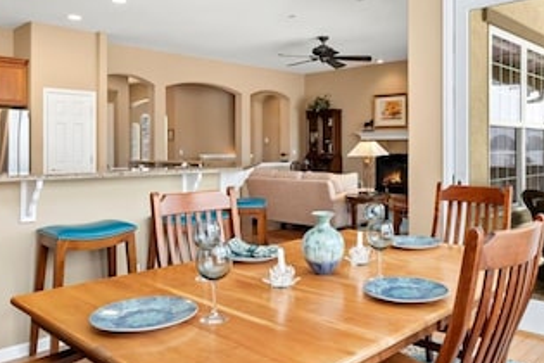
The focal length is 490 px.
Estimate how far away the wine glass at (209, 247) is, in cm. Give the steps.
Edges: (204, 214), (216, 281)
Actual size ≈ 19.6 cm
Apparent size = √((216 - 204)² + (281 - 214)²) = 68 px
Distance = focal length · actual size / apparent size = 490 · 19.6 / 68 = 141.2 cm
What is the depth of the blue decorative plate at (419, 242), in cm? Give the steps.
Edges: (392, 242), (441, 242)
Actual size ≈ 22.5 cm
Apparent size = 441 - 392 = 49 px
Distance = focal length · actual size / apparent size = 490 · 22.5 / 49 = 225.0 cm
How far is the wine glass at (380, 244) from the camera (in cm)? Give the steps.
Edges: (372, 220), (383, 275)
Actual size ≈ 23.0 cm
Apparent size = √((383 - 372)² + (275 - 220)²) = 56 px
Distance = focal length · actual size / apparent size = 490 · 23.0 / 56 = 201.2 cm
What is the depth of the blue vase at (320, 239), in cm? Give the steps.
Edges: (320, 210), (326, 275)
Actual size ≈ 23.6 cm
Apparent size = √((326 - 320)² + (275 - 210)²) = 65 px
Distance = focal length · actual size / apparent size = 490 · 23.6 / 65 = 177.9 cm
